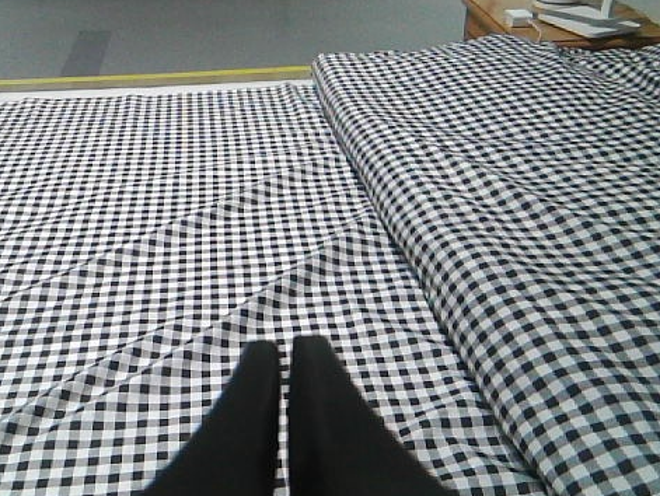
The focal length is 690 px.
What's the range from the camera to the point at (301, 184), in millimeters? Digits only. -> 1075
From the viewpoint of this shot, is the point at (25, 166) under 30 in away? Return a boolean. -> False
